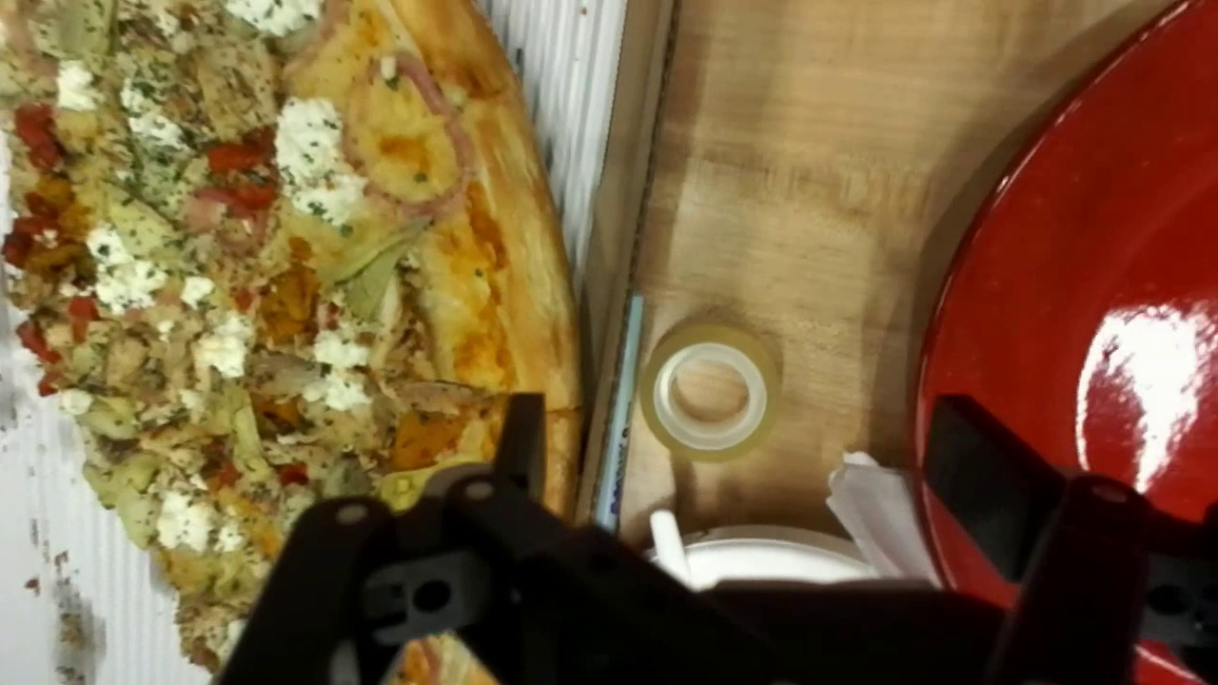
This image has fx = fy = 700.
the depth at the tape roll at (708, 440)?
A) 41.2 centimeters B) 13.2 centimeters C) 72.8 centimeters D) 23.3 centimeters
D)
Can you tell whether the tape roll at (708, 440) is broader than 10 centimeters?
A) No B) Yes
A)
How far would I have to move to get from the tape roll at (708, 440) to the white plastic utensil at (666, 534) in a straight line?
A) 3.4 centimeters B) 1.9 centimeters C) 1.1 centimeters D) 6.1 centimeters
A)
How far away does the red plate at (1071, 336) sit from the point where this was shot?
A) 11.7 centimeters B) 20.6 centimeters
B)
